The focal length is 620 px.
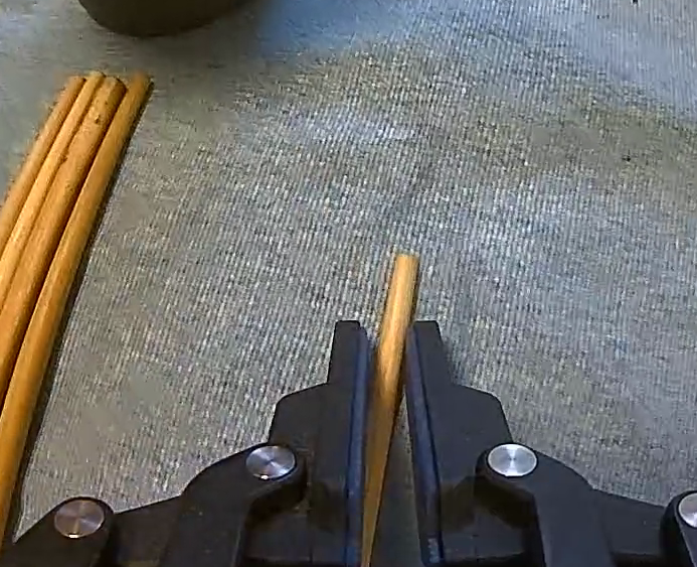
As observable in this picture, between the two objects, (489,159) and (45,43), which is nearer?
(489,159)

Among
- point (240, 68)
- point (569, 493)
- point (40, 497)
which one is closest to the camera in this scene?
point (569, 493)

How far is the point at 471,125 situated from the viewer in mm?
143

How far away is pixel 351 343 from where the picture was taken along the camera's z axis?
0.115m

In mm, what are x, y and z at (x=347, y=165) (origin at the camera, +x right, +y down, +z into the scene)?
(0, -28, 144)

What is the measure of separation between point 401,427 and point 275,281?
4.3cm

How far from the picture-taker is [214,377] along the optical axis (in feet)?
0.448

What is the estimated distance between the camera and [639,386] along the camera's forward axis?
124mm

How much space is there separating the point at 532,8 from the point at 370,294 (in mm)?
88

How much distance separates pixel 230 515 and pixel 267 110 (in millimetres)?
106

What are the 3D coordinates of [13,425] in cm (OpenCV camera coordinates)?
(-8.2, 3.8, 13.5)

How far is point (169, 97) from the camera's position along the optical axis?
0.155 m

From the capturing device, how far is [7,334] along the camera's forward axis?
0.139m

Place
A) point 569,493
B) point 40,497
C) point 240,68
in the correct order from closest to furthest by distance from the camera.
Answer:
point 569,493
point 40,497
point 240,68

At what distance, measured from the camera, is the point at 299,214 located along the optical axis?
0.469ft

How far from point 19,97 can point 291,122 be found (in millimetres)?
88

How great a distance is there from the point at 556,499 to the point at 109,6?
0.515 feet

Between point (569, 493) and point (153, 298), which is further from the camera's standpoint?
point (153, 298)

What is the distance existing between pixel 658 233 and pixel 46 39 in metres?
0.182

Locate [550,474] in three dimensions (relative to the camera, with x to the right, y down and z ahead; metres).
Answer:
(0.028, 0.027, 0.080)

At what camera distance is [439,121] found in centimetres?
14.4

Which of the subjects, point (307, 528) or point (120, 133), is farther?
point (120, 133)

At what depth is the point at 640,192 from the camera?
134 millimetres
